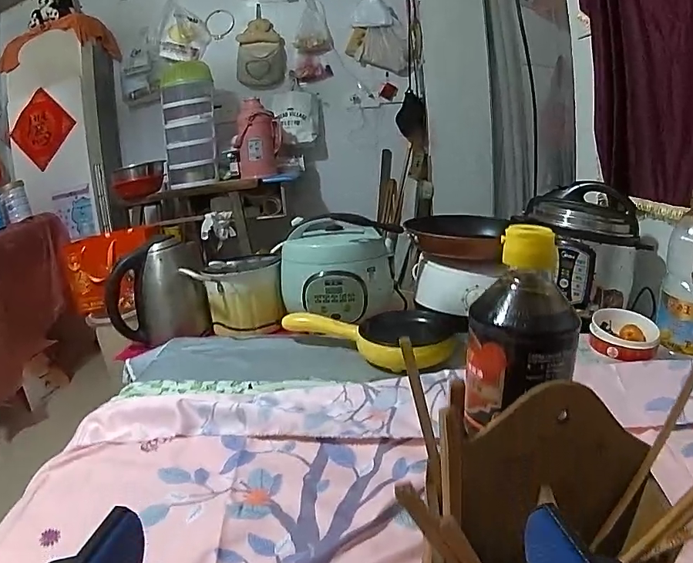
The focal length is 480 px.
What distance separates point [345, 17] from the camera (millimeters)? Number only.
2163

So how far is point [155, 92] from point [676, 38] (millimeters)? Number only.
2302

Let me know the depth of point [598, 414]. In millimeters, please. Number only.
228

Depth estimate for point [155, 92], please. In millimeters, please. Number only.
2233

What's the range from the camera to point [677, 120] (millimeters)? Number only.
724

